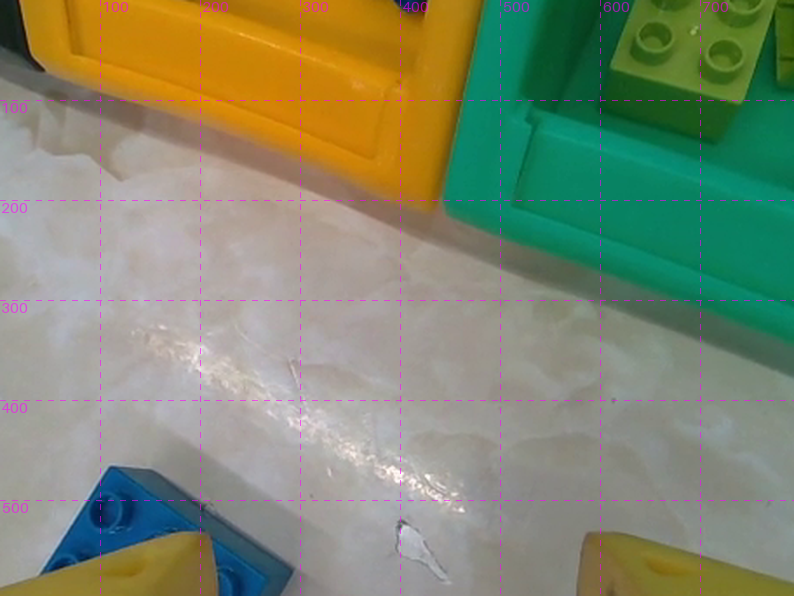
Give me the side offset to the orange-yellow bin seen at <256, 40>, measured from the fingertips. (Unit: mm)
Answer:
left 32
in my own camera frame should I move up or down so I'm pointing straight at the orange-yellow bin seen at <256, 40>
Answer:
up
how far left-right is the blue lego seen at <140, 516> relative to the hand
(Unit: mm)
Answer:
left 59
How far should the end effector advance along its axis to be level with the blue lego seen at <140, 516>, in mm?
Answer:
52
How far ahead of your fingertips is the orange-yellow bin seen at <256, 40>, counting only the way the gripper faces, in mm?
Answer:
99
